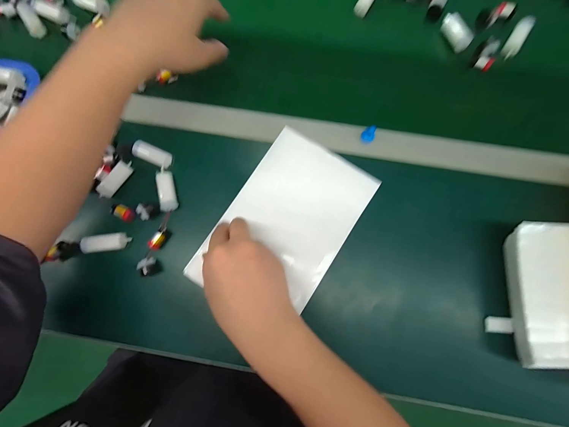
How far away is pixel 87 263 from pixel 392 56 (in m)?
0.587

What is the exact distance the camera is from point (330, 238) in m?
0.344

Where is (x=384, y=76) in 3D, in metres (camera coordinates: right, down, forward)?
(0.186, -0.254, 0.494)

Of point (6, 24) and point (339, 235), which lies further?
point (6, 24)

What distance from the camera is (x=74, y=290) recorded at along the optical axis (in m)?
0.357

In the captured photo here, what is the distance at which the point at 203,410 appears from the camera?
25.5 cm

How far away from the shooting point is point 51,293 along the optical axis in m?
0.344

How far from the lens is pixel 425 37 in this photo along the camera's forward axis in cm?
43.8

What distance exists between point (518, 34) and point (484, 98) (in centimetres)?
9.7

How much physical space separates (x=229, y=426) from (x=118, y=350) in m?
0.304

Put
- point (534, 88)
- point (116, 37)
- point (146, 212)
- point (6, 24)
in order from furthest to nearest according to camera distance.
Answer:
point (6, 24) > point (534, 88) > point (146, 212) > point (116, 37)

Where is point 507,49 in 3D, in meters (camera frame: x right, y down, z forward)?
(0.334, -0.246, 0.400)

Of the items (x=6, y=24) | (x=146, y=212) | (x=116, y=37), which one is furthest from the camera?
(x=6, y=24)

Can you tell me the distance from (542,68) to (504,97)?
53mm

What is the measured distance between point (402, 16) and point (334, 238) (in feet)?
1.286

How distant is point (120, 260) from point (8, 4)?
0.443m

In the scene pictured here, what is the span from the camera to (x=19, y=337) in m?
0.218

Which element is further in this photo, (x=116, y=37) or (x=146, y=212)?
(x=146, y=212)

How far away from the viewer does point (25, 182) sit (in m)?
0.238

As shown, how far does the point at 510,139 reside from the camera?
0.406 m

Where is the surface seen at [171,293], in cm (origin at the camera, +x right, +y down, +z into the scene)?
(-17.1, 12.1, 40.2)

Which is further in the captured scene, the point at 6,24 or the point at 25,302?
the point at 6,24

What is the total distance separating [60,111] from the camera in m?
0.230
